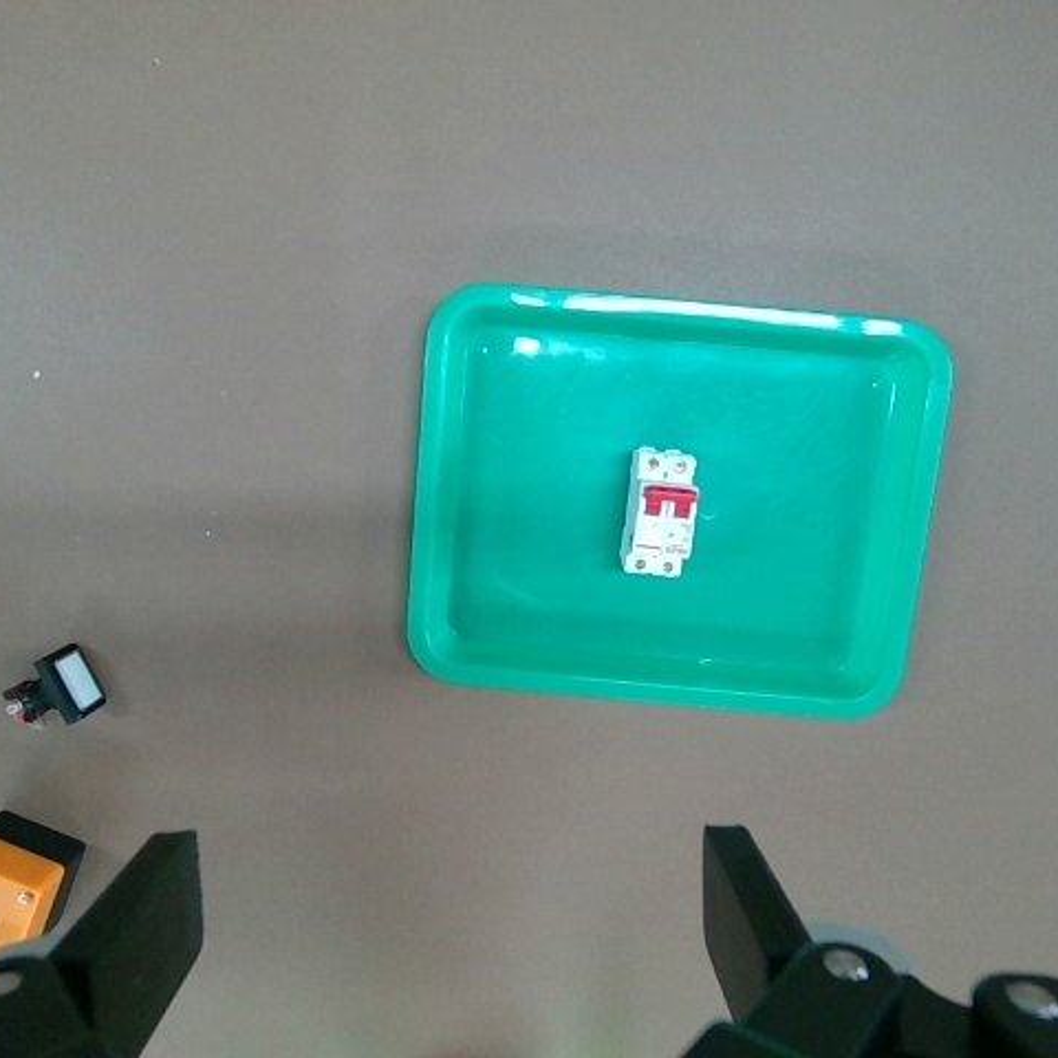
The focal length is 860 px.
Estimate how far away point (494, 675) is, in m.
0.577
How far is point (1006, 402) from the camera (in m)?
0.557
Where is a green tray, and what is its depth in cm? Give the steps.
Pixel: (807, 413)
Endpoints: (417, 479), (926, 523)
Size in the image = sqrt((926 - 417)^2 + (523 - 479)^2) = 511 px
True size ≈ 33.3 cm
Depth = focal length * true size / size in the image = 860 * 33.3 / 511 = 56.0 cm
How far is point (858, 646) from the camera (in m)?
0.581
